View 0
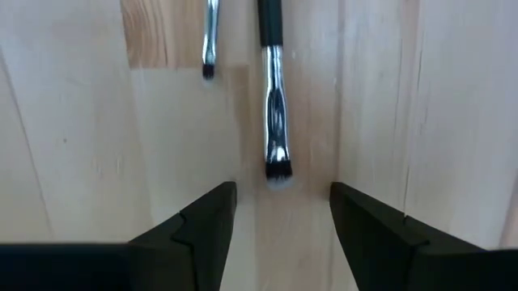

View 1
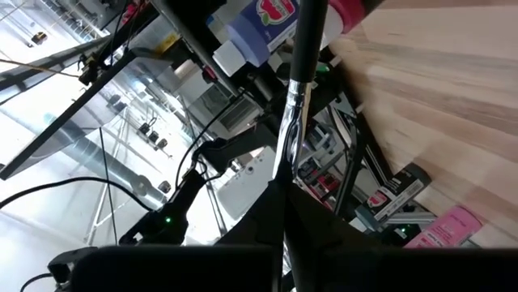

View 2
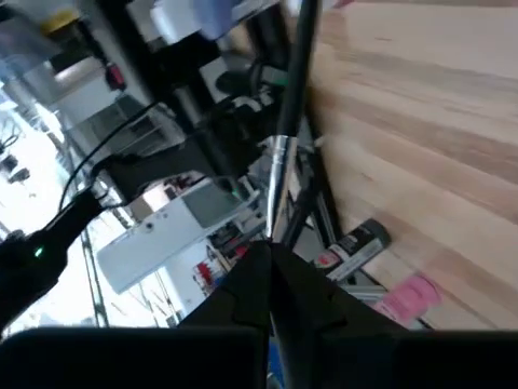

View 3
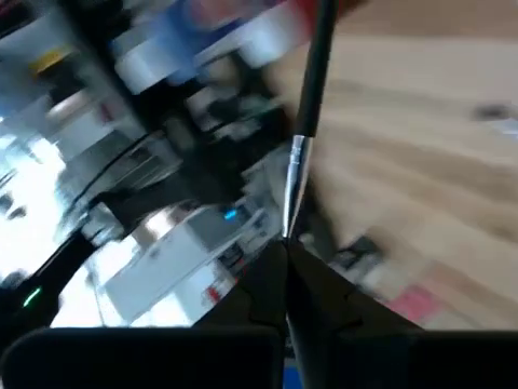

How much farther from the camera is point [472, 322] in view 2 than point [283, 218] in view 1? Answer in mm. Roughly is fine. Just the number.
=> 386
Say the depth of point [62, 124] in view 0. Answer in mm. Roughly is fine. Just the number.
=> 101
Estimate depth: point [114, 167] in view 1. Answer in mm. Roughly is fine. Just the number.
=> 3075
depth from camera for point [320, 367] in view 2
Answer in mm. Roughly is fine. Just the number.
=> 61
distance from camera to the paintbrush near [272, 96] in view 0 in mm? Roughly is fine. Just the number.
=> 99
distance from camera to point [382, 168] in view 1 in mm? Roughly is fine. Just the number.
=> 596
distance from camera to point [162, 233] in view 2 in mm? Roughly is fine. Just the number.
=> 3436
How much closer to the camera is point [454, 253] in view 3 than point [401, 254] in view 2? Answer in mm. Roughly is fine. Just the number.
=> 142
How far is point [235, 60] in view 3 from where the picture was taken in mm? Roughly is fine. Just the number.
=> 462
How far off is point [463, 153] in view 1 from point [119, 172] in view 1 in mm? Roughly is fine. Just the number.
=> 3366
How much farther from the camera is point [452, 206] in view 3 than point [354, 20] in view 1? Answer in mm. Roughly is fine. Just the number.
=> 131
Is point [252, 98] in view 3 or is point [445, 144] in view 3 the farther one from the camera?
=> point [252, 98] in view 3
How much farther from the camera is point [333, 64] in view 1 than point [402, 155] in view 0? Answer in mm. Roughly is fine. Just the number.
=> 310
